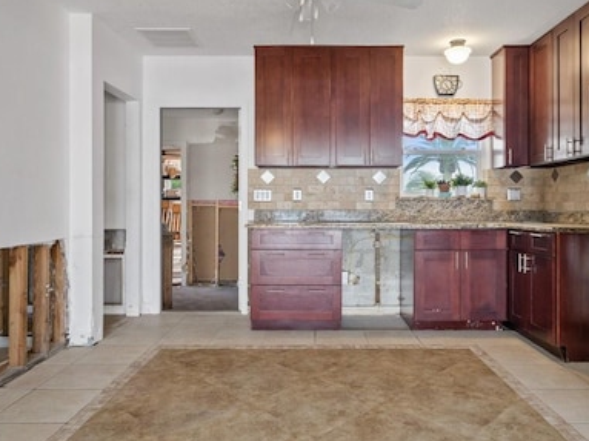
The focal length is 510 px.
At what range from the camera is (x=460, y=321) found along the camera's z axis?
439 cm

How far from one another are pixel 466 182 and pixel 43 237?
3735mm

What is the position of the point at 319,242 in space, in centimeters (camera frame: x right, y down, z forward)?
(21, 18, 437)

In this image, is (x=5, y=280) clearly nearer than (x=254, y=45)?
Yes

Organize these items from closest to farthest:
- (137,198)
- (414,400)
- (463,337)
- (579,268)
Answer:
(414,400)
(579,268)
(463,337)
(137,198)

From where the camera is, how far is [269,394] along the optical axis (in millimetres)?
2906

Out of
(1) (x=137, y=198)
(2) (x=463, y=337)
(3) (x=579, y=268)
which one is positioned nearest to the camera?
(3) (x=579, y=268)

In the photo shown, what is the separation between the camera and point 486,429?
243 cm

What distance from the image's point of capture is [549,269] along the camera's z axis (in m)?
3.66

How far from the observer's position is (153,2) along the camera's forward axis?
12.0ft

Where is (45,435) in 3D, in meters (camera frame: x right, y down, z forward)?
(-1.14, 0.98, 2.38)

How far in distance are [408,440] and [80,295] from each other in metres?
2.70

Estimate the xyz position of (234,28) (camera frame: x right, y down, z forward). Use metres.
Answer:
(-0.49, -1.57, 4.18)

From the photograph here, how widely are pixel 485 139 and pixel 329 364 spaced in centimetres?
291

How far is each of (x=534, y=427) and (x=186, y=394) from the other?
179 cm

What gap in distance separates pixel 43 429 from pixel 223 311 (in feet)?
9.41

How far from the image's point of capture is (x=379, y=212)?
5.05 meters

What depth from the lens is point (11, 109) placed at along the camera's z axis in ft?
10.5

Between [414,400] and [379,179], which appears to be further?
[379,179]

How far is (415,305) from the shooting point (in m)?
4.37

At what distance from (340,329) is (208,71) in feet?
9.14

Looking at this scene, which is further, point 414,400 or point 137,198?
point 137,198

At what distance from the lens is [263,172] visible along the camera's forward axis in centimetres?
505
